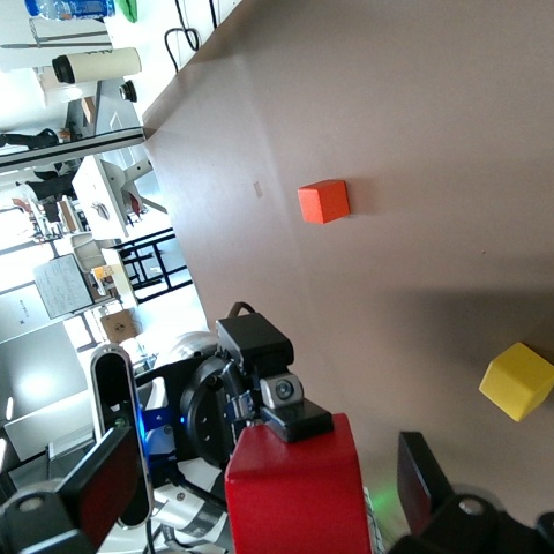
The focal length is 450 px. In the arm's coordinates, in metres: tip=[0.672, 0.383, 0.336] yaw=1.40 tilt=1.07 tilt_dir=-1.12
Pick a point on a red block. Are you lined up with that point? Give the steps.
Red block: pixel (294, 495)
Spot straight below the gripper: (272, 441)
Error right in the image ~ 0.023 m
Error up in the image ~ 0.002 m
Image right, in the arm's axes = (cos(yaw), sin(yaw)) = (cos(1.40), sin(1.40)) = (0.170, 0.985)
Image up, in the arm's axes = (-sin(yaw), cos(yaw)) = (-0.985, 0.170)
Move = error right * image right + error up * image up = 0.023 * (0.170, 0.985) + 0.002 * (-0.985, 0.170) = (0.002, 0.023) m
Target = tip + move = (0.672, 0.383) + (0.002, 0.023) = (0.674, 0.406) m
Length of the move = sqrt(0.002**2 + 0.023**2) = 0.023 m
Lined up (within 0.02 m)? 0.023 >= 0.02, so no
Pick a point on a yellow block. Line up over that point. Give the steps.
Yellow block: pixel (518, 381)
Spot straight below the gripper: (272, 441)
Error right in the image ~ -0.029 m (as if seen from straight overhead; perspective puts the point's pixel right of the landing spot)
Error up in the image ~ -0.197 m (as if seen from straight overhead; perspective puts the point's pixel above the landing spot)
Image right, in the arm's axes = (cos(yaw), sin(yaw)) = (cos(1.40), sin(1.40)) = (0.170, 0.985)
Image up, in the arm's axes = (-sin(yaw), cos(yaw)) = (-0.985, 0.170)
Move = error right * image right + error up * image up = -0.029 * (0.170, 0.985) + (-0.197) * (-0.985, 0.170) = (0.189, -0.062) m
Target = tip + move = (0.672, 0.383) + (0.189, -0.062) = (0.861, 0.321) m
Length of the move = sqrt(0.189**2 + (-0.062)**2) = 0.199 m
Lined up already (within 0.02 m)? 0.199 >= 0.02, so no
